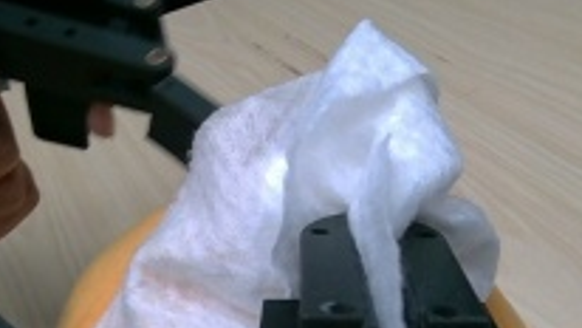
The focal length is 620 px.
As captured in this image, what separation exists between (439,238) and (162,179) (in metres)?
0.268

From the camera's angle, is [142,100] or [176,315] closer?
[176,315]

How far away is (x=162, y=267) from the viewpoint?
0.108m

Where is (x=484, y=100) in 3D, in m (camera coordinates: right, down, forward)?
(0.114, -0.037, 0.364)

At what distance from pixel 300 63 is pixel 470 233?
34.2 centimetres

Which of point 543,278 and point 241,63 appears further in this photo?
point 241,63

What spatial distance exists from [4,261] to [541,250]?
0.256 meters

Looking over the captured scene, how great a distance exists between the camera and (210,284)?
105mm

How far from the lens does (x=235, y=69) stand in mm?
437

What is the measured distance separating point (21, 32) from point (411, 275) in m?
0.129

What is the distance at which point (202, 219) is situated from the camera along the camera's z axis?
0.367 ft

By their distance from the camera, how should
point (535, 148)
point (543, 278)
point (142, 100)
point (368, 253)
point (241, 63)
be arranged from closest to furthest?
1. point (368, 253)
2. point (142, 100)
3. point (543, 278)
4. point (535, 148)
5. point (241, 63)

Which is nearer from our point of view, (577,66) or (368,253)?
(368,253)

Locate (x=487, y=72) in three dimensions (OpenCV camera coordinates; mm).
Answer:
(124, -57, 390)

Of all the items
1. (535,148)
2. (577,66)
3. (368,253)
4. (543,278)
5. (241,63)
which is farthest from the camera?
(241,63)

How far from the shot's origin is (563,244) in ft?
0.862

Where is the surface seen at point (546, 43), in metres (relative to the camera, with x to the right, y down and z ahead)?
(0.170, -0.079, 0.411)

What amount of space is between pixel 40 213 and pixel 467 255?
0.285 meters

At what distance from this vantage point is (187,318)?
0.335 ft

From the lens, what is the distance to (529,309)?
0.237 meters

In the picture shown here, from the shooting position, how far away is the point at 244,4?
0.532 meters

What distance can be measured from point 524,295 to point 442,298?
18.6 centimetres

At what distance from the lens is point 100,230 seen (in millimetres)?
316
